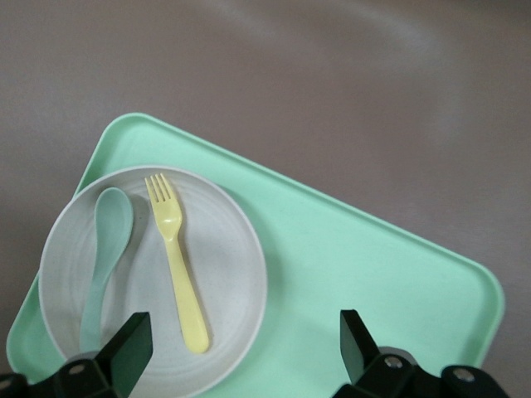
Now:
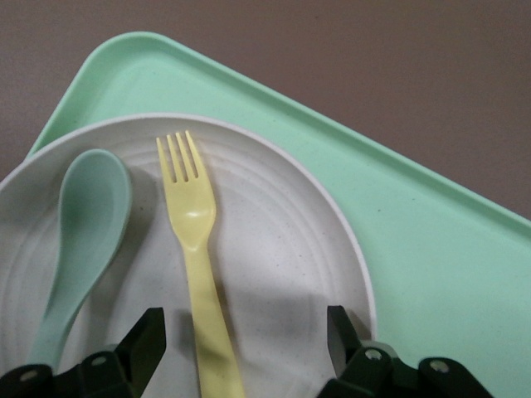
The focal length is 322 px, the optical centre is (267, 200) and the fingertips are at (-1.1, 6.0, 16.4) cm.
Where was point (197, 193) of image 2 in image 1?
[170, 208]
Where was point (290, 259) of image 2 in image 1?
[226, 242]
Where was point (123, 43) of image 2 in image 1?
[123, 120]
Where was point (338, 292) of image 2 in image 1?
[252, 260]
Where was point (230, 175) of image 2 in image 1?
[189, 195]
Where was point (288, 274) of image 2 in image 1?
[225, 251]
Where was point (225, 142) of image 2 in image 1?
[183, 178]
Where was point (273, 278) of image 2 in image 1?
[216, 251]
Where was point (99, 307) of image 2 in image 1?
[121, 272]
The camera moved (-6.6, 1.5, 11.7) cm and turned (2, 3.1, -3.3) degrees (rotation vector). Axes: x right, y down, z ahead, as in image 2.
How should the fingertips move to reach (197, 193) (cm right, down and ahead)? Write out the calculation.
Same point in image 1: (170, 208)
Lens distortion: small
Without the rotation = (170, 208) rotated by (-2, -3.1, 3.3) degrees = (150, 213)
Disparity in x = 150 − 197 = -47 px
Pixels from centre = 150 − 267 = -117 px
Depth = (focal length × move right − pixels from centre × move ahead) / disparity = (322 × (-6.6) − (-117) × 11.7) / (-47) = (-2125.2 − (-1368.9)) / (-47) = -756.3 / (-47) = 16.1 cm
Right of the camera = (x − centre x) × depth / focal length = (197 − 267) × 16.1 / 322 = -3.5 cm
Down from the camera = (y − centre y) × depth / focal length = (193 − 200) × 16.1 / 322 = -0.4 cm
Offset = (right, down, depth) − fingertips = (-3.5, -0.4, 16.1) − (-1.1, 6.0, 16.4) = (-2.4, -6.4, -0.3) cm
Would the fingertips close on that exact spot? no
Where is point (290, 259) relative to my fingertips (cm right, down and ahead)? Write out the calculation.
Same point in image 1: (226, 242)
Lens distortion: small
Without the rotation = (226, 242) rotated by (-2, -3.1, 3.3) degrees = (205, 251)
Disparity in x = 205 − 290 = -85 px
Pixels from centre = 205 − 267 = -62 px
Depth = (focal length × move right − pixels from centre × move ahead) / disparity = (322 × (-6.6) − (-62) × 11.7) / (-85) = (-2125.2 − (-725.4)) / (-85) = -1399.8 / (-85) = 16.5 cm
Right of the camera = (x − centre x) × depth / focal length = (290 − 267) × 16.5 / 322 = 1.2 cm
Down from the camera = (y − centre y) × depth / focal length = (259 − 200) × 16.5 / 322 = 3.0 cm
Offset = (right, down, depth) − fingertips = (1.2, 3.0, 16.5) − (-1.1, 6.0, 16.4) = (2.3, -3.0, 0.1) cm
Would the fingertips close on that exact spot? no
